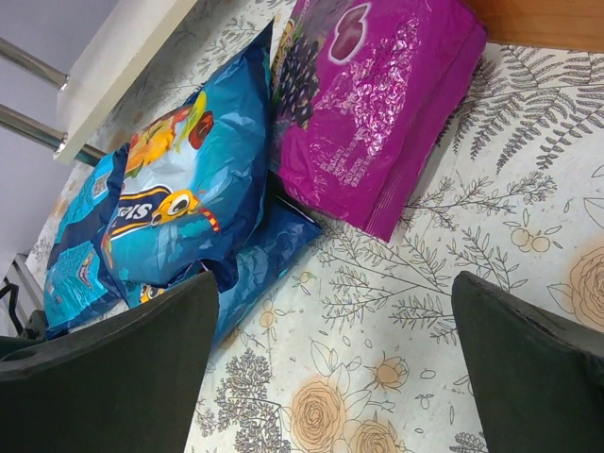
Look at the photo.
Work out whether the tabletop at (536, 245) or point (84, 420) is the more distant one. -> The tabletop at (536, 245)
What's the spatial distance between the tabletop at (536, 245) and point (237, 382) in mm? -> ~213 millimetres
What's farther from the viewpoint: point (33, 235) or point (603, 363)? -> Point (33, 235)
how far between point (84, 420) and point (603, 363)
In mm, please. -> ~89 millimetres
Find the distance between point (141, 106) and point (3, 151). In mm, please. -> ~253 millimetres
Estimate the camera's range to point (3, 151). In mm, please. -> ~664 millimetres
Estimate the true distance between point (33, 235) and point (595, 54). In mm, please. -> ~803 millimetres
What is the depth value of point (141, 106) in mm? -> ~587 millimetres
